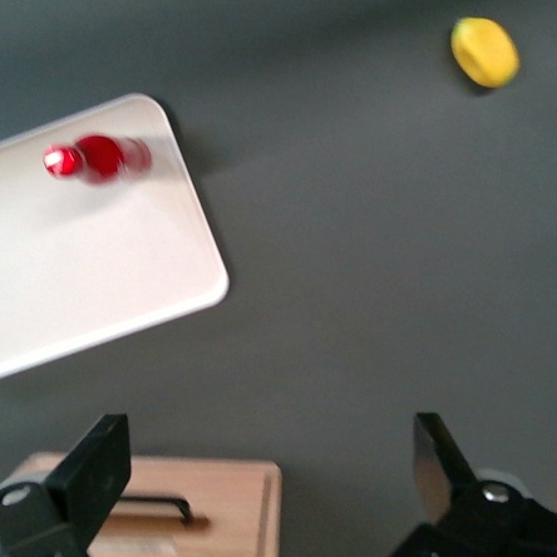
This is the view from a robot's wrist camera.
How far should you strafe to line up with the bottle (mm)? Return JSON. Positive means right.
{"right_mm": -168}
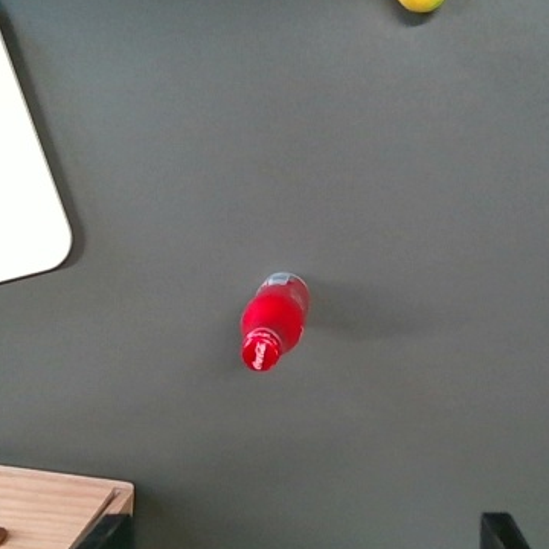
How far should you strafe to line up with the bottle (mm)? Return JSON. Use signs: + is right.
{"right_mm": -42}
